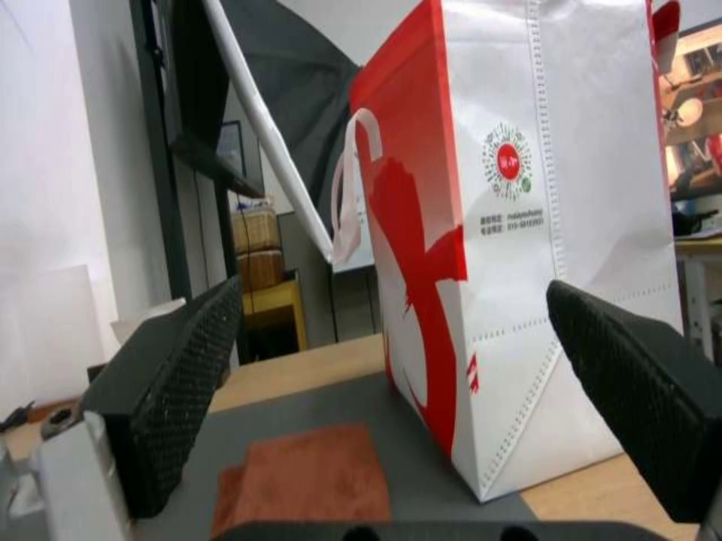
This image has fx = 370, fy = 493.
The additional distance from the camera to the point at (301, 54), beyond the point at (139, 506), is 99.8 cm.
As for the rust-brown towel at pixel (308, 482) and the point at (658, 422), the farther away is the rust-brown towel at pixel (308, 482).
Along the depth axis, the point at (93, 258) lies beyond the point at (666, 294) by 50.5 cm.
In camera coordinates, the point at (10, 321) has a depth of 80.3 cm.
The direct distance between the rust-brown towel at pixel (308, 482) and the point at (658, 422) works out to 27.9 cm.
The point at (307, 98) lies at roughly 105.5 cm from the camera.
